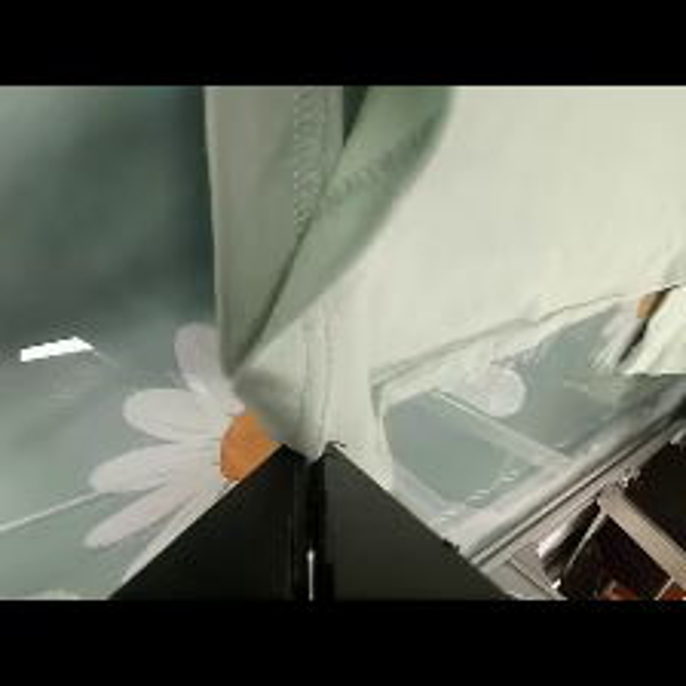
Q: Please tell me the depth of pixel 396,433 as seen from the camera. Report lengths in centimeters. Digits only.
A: 29.0
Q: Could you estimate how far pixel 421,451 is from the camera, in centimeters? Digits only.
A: 31.7
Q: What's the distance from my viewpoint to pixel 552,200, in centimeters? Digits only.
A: 27.3
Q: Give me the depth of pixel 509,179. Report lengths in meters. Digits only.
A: 0.244
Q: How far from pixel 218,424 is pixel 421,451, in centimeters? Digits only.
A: 13.8
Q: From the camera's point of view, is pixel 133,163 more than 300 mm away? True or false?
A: False.
